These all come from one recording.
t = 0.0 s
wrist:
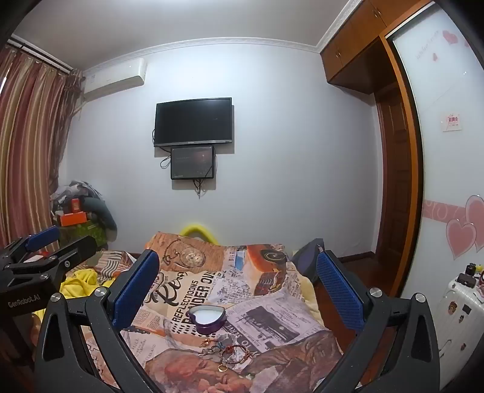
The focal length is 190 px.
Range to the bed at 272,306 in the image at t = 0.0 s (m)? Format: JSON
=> {"value_m": 0.49}
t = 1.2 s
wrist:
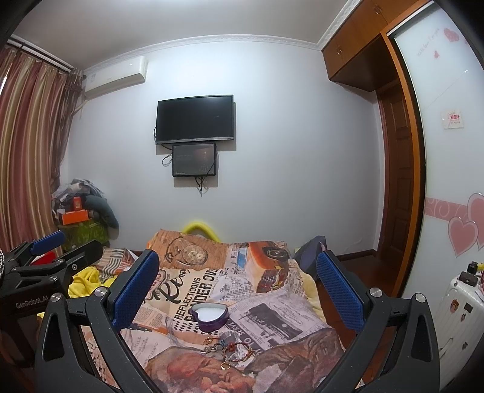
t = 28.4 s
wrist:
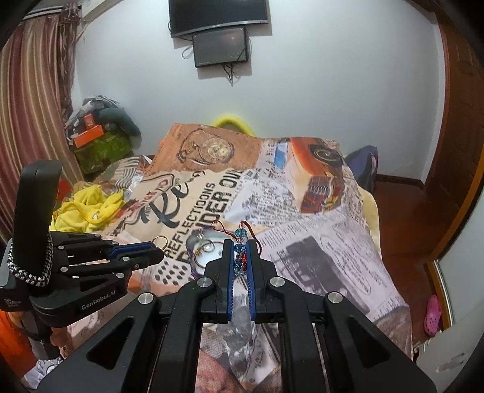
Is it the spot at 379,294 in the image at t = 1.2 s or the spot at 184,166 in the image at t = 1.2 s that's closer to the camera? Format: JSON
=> {"value": "spot at 379,294 in the image at t = 1.2 s"}
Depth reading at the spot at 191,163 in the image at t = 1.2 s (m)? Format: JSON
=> {"value_m": 1.59}
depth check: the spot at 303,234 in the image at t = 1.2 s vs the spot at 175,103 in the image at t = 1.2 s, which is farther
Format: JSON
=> {"value": "spot at 303,234 in the image at t = 1.2 s"}
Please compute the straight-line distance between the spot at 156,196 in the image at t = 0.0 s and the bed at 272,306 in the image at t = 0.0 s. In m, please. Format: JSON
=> {"value_m": 1.53}
